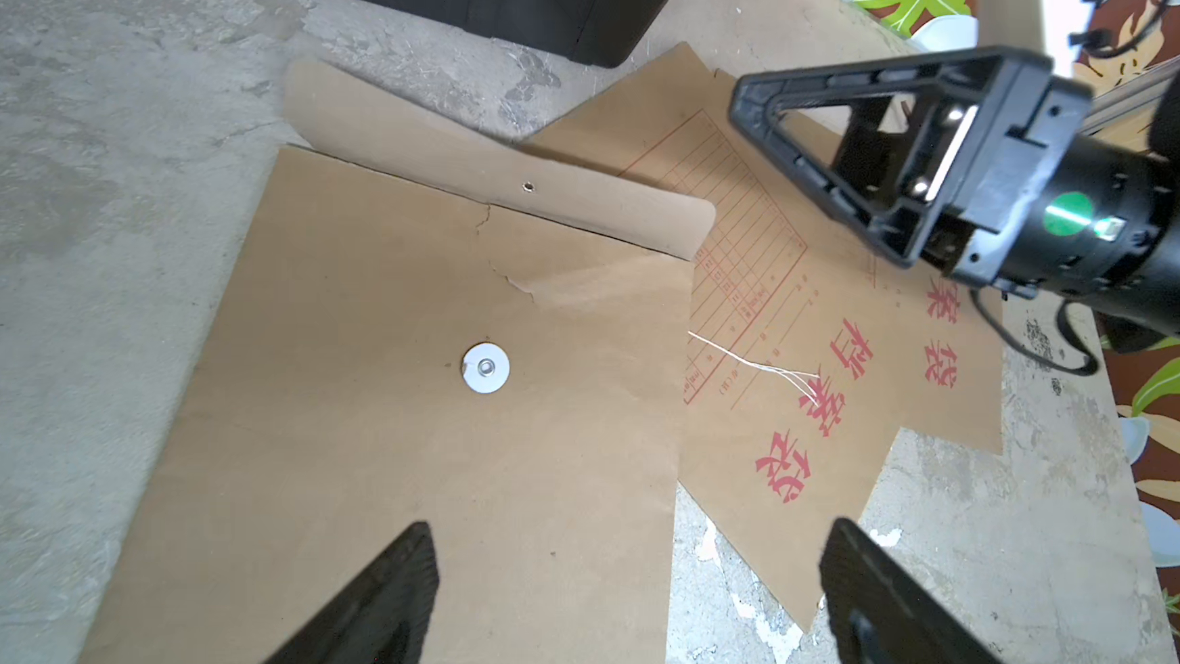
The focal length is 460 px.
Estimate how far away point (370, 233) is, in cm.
23.7
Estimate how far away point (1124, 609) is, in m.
0.459
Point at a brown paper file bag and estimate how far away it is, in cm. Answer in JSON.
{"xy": [332, 438], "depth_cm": 21.0}
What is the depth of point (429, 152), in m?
0.259
